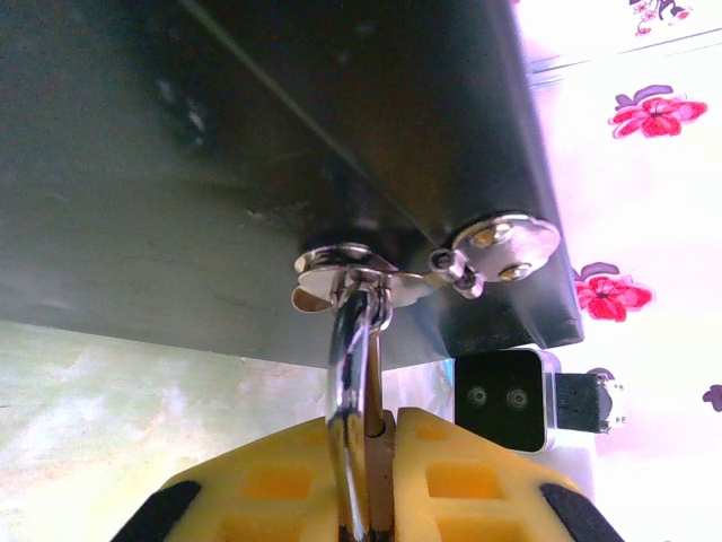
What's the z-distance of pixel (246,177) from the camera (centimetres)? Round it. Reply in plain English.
Close to 6 centimeters.
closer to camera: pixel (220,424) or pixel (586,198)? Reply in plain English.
Pixel (220,424).
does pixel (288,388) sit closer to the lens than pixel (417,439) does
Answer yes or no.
No
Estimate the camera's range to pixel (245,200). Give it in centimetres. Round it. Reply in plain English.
Looks like 6 centimeters.
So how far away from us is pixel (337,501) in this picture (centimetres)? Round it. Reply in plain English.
Approximately 6 centimeters.
